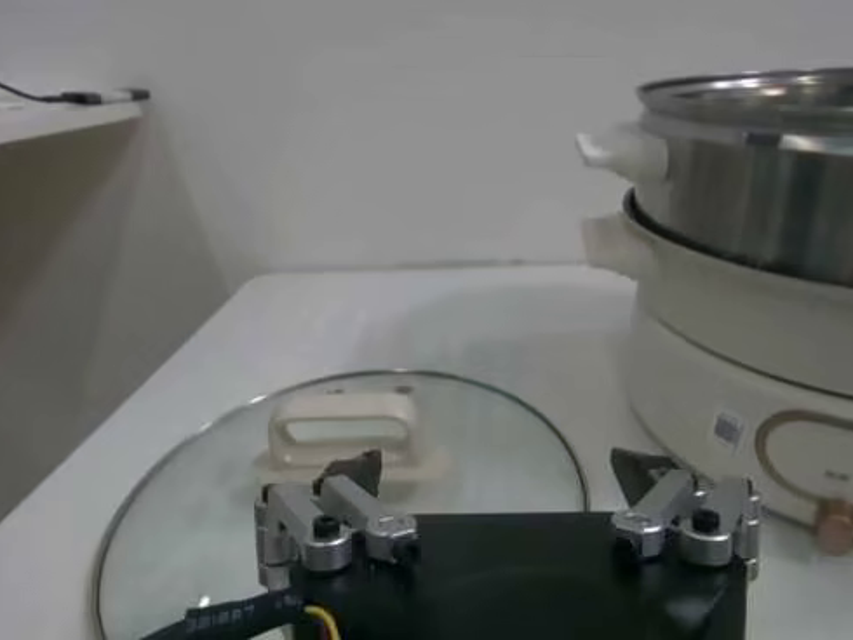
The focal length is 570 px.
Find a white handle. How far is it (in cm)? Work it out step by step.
Pixel: (342, 413)
Opposite edges: (268, 432), (416, 427)
Span in pixels = √((416 − 268)² + (432 − 427)²) = 148 px
True span ≈ 8.7 cm
Distance = focal length × true span / span in pixels = 570 × 8.7 / 148 = 33.5 cm
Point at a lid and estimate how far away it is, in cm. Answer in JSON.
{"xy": [500, 465], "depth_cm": 37.5}
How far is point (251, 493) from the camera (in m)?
0.360
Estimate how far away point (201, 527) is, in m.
0.337
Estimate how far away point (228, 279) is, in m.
0.720
